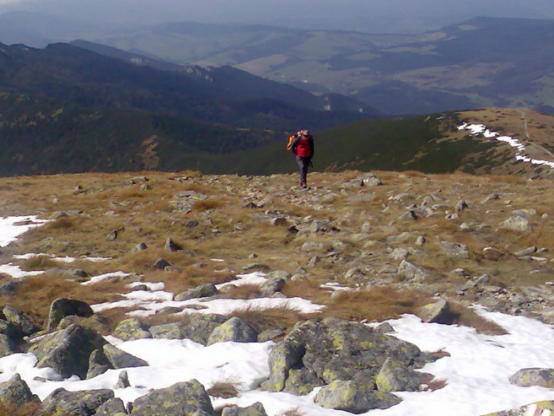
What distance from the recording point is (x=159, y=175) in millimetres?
32063

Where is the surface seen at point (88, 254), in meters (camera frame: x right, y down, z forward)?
(-6.51, 1.62, 16.63)

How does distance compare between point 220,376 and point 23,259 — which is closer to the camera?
point 220,376

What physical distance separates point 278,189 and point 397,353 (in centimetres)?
1747

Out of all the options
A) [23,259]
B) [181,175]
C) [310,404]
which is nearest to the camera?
[310,404]

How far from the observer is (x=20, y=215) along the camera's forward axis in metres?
21.2

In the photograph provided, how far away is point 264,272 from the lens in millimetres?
14544

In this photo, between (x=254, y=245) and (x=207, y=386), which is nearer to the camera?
(x=207, y=386)

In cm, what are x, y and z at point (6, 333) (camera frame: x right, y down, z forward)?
(-534, 248, 944)

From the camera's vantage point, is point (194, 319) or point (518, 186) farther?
point (518, 186)

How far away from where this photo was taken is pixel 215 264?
1534cm

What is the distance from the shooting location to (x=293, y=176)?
3141cm

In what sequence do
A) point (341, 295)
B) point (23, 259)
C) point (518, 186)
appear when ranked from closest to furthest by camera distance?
point (341, 295), point (23, 259), point (518, 186)

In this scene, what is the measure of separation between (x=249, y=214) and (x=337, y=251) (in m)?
5.47

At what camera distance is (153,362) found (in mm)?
9185

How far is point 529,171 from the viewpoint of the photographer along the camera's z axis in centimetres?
7523

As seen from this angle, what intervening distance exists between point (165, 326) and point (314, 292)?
13.1 ft

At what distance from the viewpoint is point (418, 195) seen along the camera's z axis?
2270cm

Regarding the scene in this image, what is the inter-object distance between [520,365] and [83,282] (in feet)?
35.5

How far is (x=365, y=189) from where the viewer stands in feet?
80.8

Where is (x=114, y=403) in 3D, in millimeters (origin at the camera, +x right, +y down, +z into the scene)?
(-2345, 2795, 7109)

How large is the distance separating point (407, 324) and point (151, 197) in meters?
16.1

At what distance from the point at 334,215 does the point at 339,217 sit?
34 centimetres
